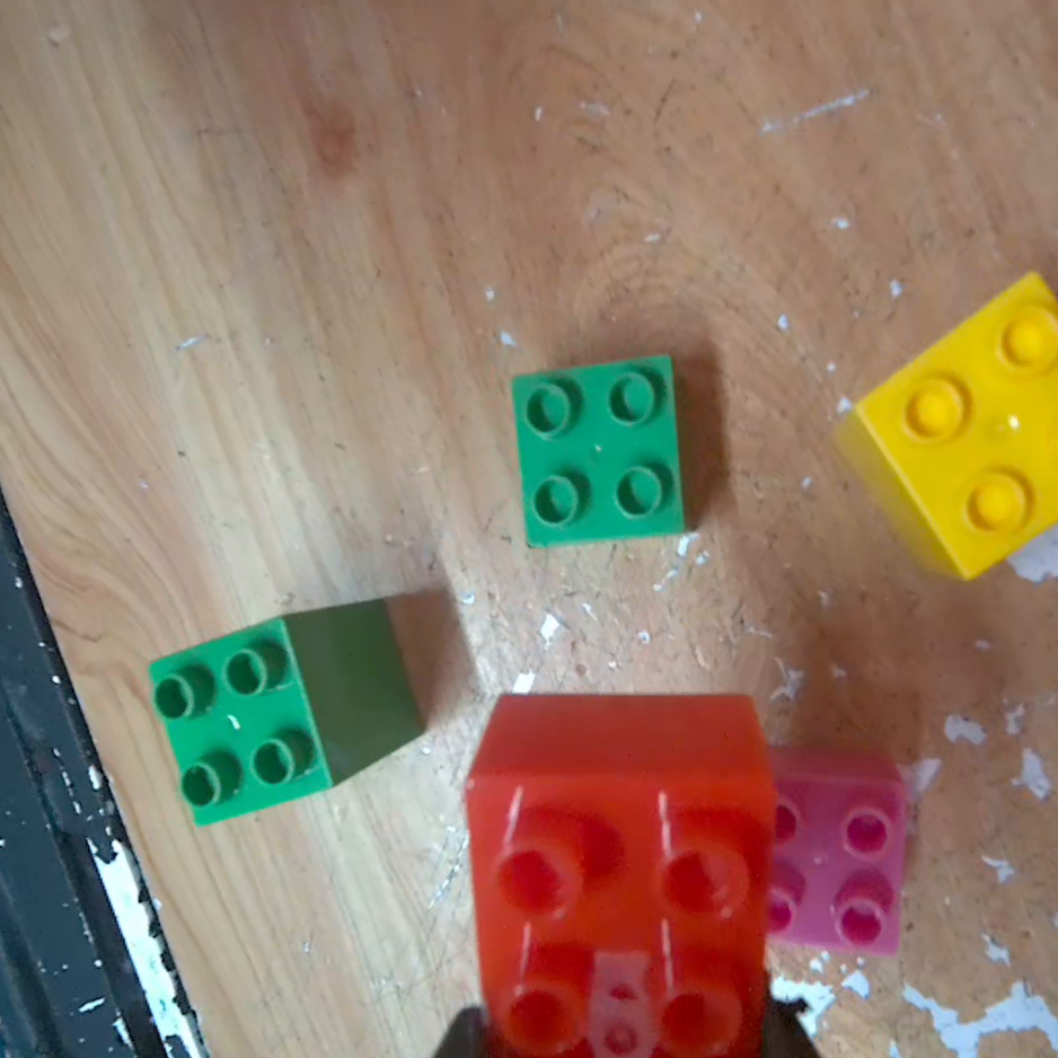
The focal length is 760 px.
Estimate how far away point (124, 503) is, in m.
0.187
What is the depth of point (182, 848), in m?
0.193
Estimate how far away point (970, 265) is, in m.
0.148
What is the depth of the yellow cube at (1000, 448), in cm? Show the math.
Physical size ≈ 3.1 cm
Edge pixels: (930, 348), (1053, 522)
Apparent size = √((1053 - 930)² + (522 - 348)²) = 213 px
Depth = focal length · physical size / apparent size = 760 · 3.1 / 213 = 11.1 cm
